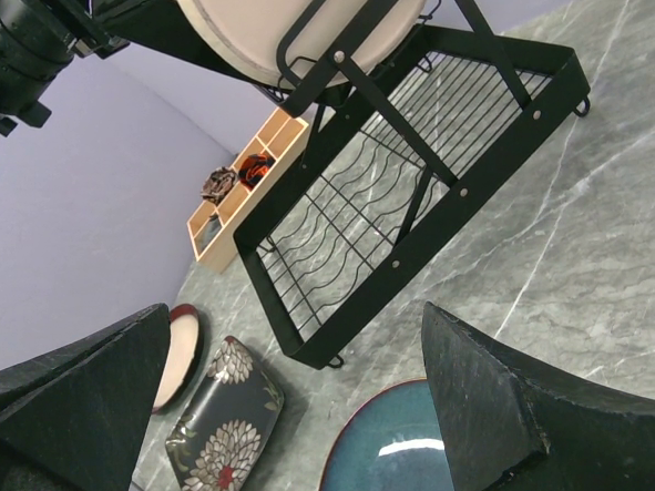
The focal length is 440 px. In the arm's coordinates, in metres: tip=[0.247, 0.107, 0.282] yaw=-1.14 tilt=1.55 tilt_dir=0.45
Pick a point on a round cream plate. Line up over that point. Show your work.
Round cream plate: at (245, 28)
Where the gripper would land: (577, 461)
Offset right in the image: about -0.034 m
Offset up in the image: about 0.232 m
Image right, in the arm's axes = (cos(yaw), sin(yaw)) = (cos(-1.14), sin(-1.14)) = (0.418, -0.909)
Image up, in the arm's axes = (-sin(yaw), cos(yaw)) = (0.909, 0.418)
Move = offset right * image right + offset up * image up = -0.034 * (0.418, -0.909) + 0.232 * (0.909, 0.418) = (0.197, 0.128) m
New position = tip + move = (0.247, 0.107) + (0.197, 0.128) = (0.444, 0.235) m
Length of the move = sqrt(0.197^2 + 0.128^2) = 0.235 m
Lined up before moving (within 0.02 m)? 0.235 >= 0.02, so no
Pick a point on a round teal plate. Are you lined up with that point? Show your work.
Round teal plate: at (387, 477)
Where the gripper would land: (577, 461)
Offset right in the image: about -0.153 m
Offset up in the image: about 0.009 m, after correcting for the viewing angle (in raw pixels, the point is below the landing spot)
Image right, in the arm's axes = (cos(yaw), sin(yaw)) = (cos(-1.14), sin(-1.14)) = (0.418, -0.909)
Image up, in the arm's axes = (-sin(yaw), cos(yaw)) = (0.909, 0.418)
Move = offset right * image right + offset up * image up = -0.153 * (0.418, -0.909) + 0.009 * (0.909, 0.418) = (-0.056, 0.143) m
New position = tip + move = (0.247, 0.107) + (-0.056, 0.143) = (0.191, 0.250) m
Length of the move = sqrt((-0.056)^2 + 0.143^2) = 0.154 m
Lined up (within 0.02 m)? 0.154 >= 0.02, so no
